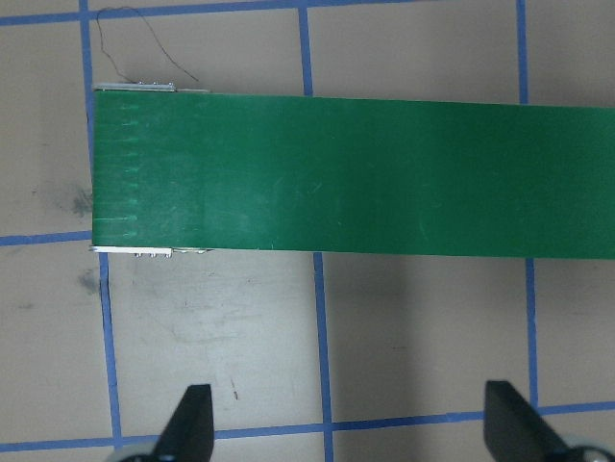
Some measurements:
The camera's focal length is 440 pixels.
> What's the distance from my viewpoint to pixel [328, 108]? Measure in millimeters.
431
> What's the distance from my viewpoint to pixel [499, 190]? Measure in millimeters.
440
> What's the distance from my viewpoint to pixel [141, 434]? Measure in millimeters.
508
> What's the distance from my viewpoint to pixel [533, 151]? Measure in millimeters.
440
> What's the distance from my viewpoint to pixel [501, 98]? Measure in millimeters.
502
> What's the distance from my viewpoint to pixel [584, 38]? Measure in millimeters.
501
